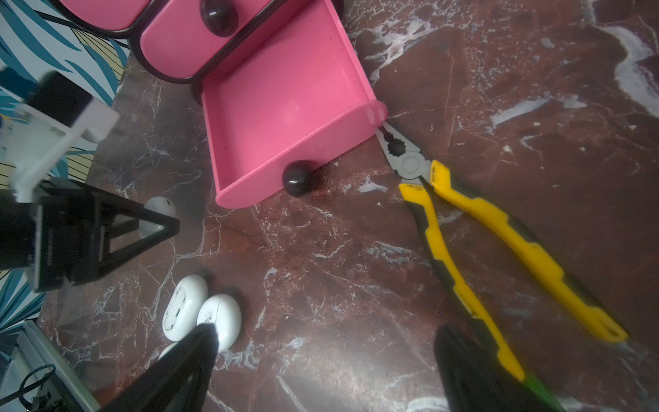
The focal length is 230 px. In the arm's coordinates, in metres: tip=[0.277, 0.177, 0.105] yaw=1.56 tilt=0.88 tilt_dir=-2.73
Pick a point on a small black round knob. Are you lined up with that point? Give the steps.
Small black round knob: pixel (218, 14)
Where the gripper would land if lowered vertically: (380, 311)
Gap right in the picture ≈ -0.095 m
Gap up in the picture ≈ 0.217 m
Picture right, in the arm's axes = (cos(yaw), sin(yaw)) = (cos(1.56), sin(1.56)) = (0.011, 1.000)
Picture up, in the arm's axes = (-sin(yaw), cos(yaw)) = (-1.000, 0.011)
Move = gap right × picture right + gap up × picture up = -0.095 × (0.011, 1.000) + 0.217 × (-1.000, 0.011) = (-0.218, -0.093) m
Target = tip + move = (0.277, 0.177) + (-0.218, -0.093) = (0.059, 0.084) m
Distance to move = √((-0.218)² + (-0.093)²) = 0.237 m
Lined up (within 0.02 m)? 0.237 ≥ 0.02, so no
